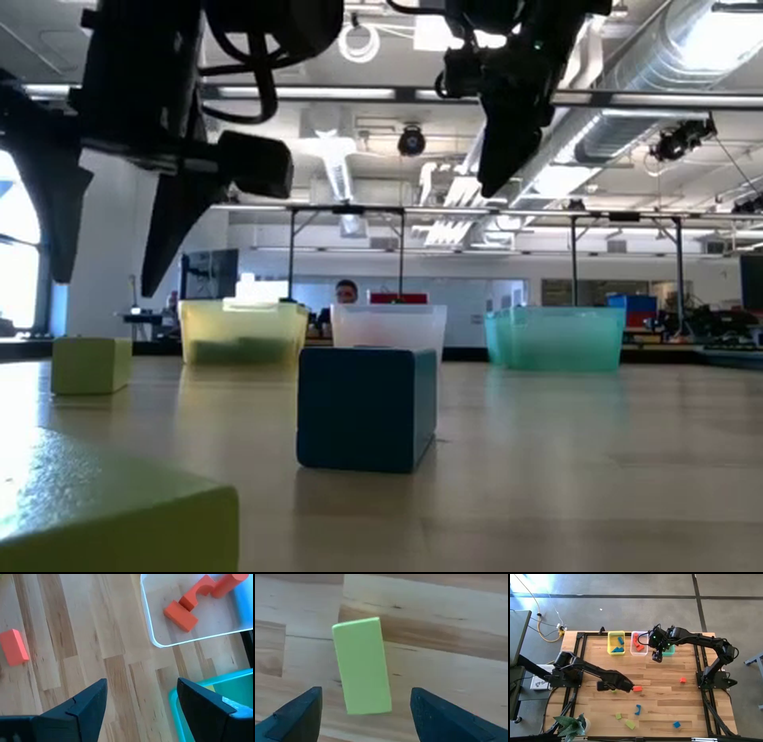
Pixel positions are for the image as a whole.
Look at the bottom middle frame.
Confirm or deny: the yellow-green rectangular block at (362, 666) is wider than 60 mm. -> no
